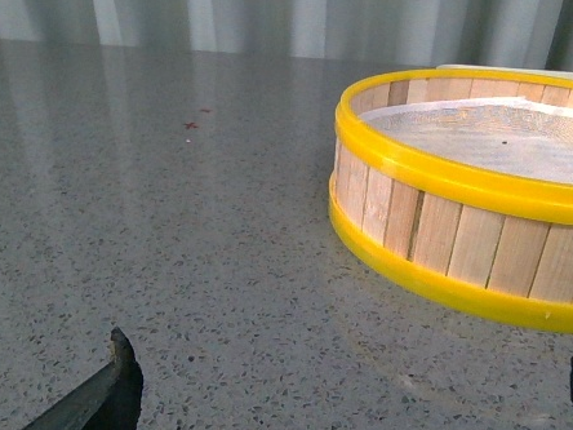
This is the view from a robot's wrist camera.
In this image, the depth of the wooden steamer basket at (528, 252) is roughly 0.214 meters.
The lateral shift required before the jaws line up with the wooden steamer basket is 0.084 meters right.
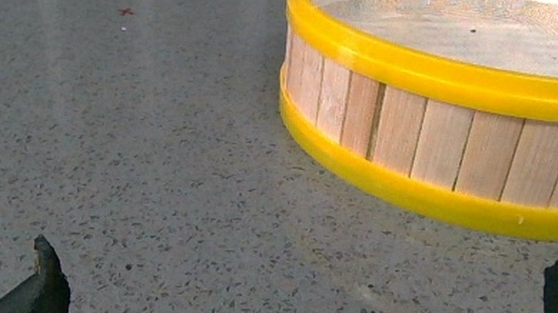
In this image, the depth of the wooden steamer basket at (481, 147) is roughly 0.218 meters.
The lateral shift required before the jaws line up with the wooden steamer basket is 0.080 meters right.
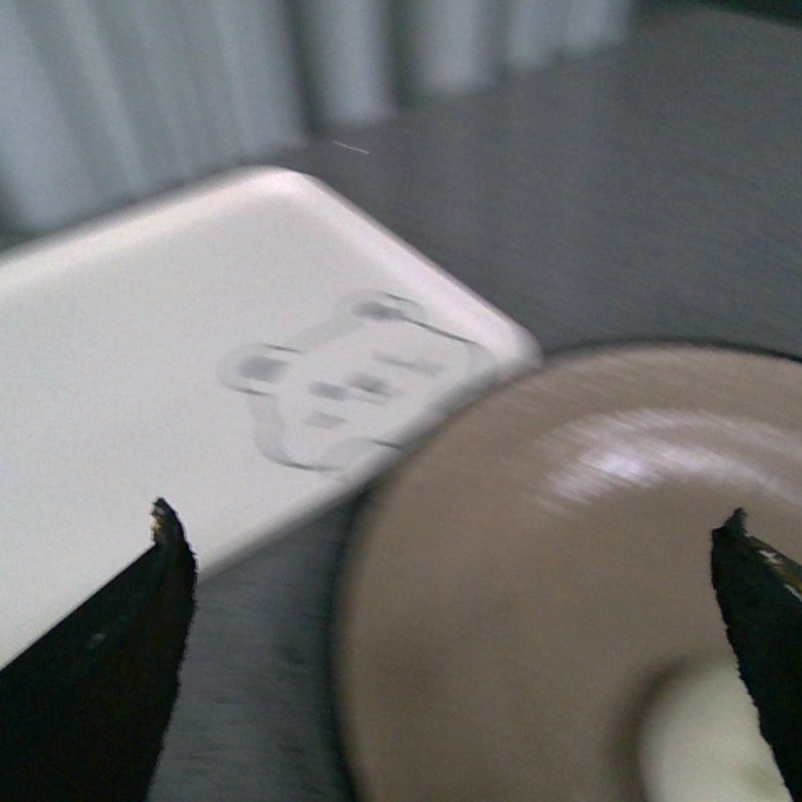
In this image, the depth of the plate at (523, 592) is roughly 0.214 meters.
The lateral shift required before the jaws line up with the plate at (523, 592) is 0.036 meters right.
